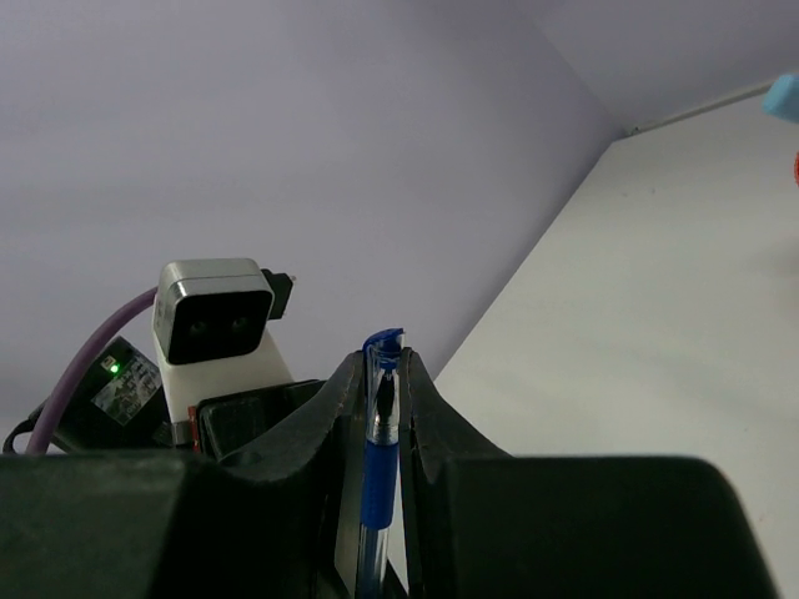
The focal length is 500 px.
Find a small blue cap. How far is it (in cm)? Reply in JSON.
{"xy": [780, 102], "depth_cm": 29.3}
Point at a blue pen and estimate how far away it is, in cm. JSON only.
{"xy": [383, 346], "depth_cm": 14.5}
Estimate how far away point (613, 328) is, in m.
0.479
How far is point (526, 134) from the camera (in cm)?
76.2
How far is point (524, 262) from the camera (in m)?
0.734
